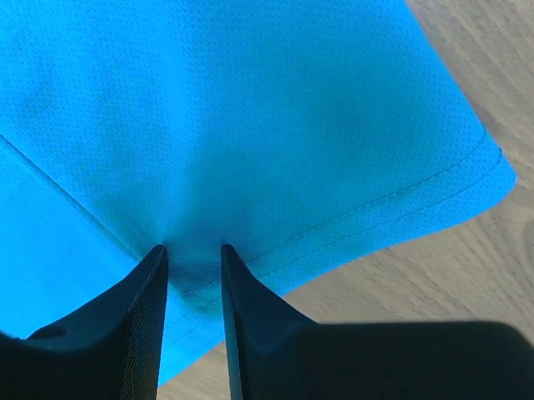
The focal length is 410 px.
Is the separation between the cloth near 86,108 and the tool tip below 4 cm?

No

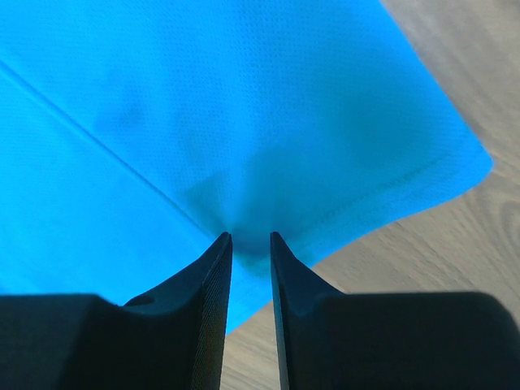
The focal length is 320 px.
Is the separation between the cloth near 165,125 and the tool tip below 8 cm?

Yes

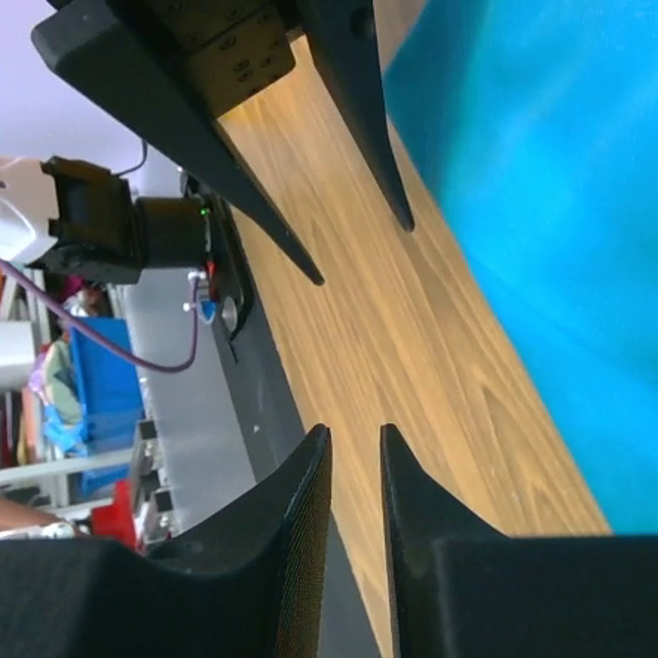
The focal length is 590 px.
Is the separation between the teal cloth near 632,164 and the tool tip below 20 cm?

Yes

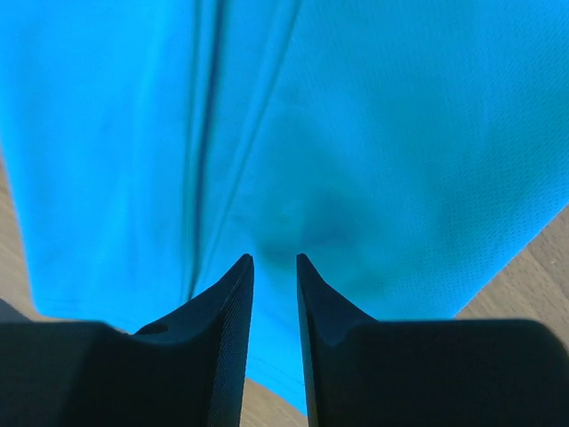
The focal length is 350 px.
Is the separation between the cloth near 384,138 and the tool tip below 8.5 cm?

Yes

